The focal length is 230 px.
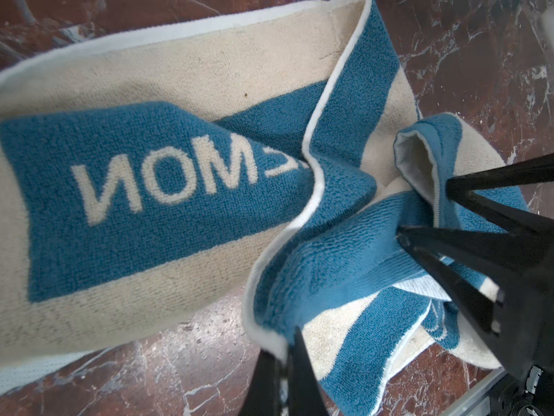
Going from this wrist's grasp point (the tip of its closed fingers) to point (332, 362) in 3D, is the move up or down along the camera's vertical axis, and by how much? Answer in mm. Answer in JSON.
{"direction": "down", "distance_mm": 59}

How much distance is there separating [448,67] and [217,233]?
0.294 meters

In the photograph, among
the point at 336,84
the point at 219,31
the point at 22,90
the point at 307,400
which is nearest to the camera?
the point at 307,400

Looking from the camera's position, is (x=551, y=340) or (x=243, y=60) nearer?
(x=551, y=340)

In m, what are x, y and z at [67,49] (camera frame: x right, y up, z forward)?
(-0.106, 0.075, 0.122)

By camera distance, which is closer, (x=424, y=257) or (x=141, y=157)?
(x=141, y=157)

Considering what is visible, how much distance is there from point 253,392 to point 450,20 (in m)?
0.355

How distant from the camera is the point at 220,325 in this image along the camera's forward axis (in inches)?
6.22

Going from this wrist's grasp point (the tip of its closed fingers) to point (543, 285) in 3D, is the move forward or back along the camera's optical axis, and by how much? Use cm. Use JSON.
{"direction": "back", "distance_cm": 2.1}

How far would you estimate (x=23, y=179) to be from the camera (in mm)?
98

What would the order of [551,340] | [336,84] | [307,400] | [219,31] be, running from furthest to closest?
[336,84]
[219,31]
[551,340]
[307,400]

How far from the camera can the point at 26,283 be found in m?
0.097

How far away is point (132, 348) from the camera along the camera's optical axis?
5.47 inches

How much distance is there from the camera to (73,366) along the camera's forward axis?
5.06 inches

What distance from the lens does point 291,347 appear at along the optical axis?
3.13 inches

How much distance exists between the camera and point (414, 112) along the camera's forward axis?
202 millimetres

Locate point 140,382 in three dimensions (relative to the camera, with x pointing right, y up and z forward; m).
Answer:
(-0.081, -0.096, 0.141)

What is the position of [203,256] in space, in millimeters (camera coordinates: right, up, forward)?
(-36, -22, 117)

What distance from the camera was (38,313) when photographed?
0.097 m

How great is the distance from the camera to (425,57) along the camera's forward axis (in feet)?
0.754

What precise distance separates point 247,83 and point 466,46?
0.272 meters

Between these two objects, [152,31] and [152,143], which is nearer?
[152,143]

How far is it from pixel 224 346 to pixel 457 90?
1.086 feet

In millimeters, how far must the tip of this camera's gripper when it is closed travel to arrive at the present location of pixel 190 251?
58

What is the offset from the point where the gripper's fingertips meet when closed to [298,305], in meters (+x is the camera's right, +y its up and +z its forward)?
(0.006, 0.013, 0.003)

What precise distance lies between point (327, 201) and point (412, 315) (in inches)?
5.46

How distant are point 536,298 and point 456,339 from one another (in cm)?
14.7
